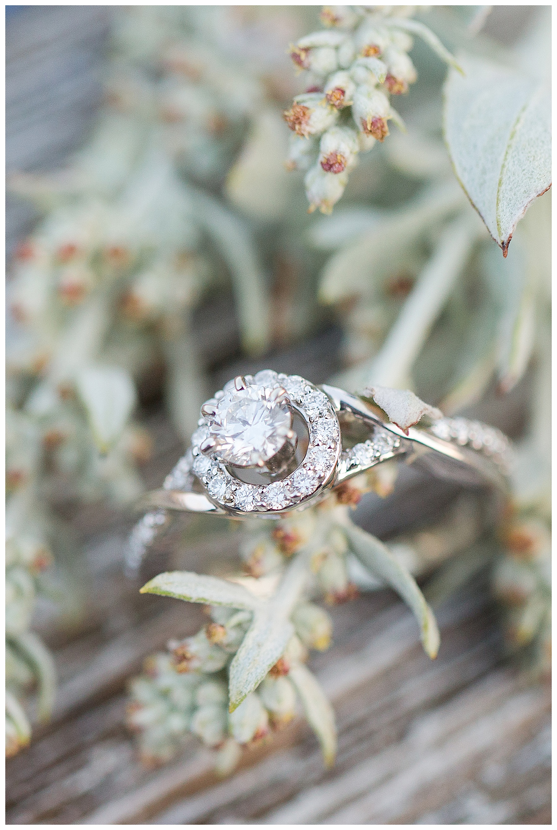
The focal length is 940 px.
What is the depth value of the diamond ring at (304,453)? (in meters) Answer in a sentence.
It's about 0.059 metres away.
The halo of small diamonds at (293,482): more than 0.04 metres from the lens or not? Answer yes or no.
Yes
Is the silvery green leaf at (499,142) nearer than 0.04 metres to the camera or not? Answer yes or no.
No
How far from the round center diamond at (250,426) is the halo of small diamonds at (293,482)? (in meters) Tell me briefly.
0.004 metres
Find the distance between the round center diamond at (250,426) and the camera. (in meters) Tell me briefly.
Around 0.053 metres.
